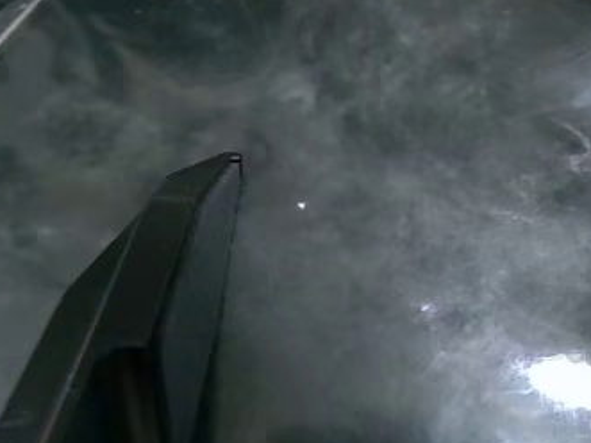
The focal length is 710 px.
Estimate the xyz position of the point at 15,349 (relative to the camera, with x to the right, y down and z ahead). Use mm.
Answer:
(-47, 21, 129)

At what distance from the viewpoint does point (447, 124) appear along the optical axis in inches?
5.21

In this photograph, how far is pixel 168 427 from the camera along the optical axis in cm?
9.1

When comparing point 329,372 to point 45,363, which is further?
point 329,372

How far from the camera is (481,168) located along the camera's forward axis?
0.425 feet

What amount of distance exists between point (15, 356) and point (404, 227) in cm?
7.0

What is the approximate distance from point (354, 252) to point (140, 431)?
0.169 feet

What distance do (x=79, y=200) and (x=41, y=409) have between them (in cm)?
6.5

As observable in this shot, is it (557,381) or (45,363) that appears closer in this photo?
(45,363)

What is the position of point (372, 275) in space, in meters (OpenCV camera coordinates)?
(0.014, 0.009, 0.125)

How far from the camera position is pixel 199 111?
0.14 m

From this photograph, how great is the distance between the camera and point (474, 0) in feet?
0.45

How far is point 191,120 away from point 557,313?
0.08 m

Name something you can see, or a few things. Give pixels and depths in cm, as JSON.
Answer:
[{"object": "ping-pong paddle", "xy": [399, 66], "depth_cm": 13.6}]

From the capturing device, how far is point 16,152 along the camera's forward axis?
0.14 meters

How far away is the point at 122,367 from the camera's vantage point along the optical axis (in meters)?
0.08

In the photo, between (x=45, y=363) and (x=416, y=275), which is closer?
(x=45, y=363)

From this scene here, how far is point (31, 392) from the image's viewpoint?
77 mm
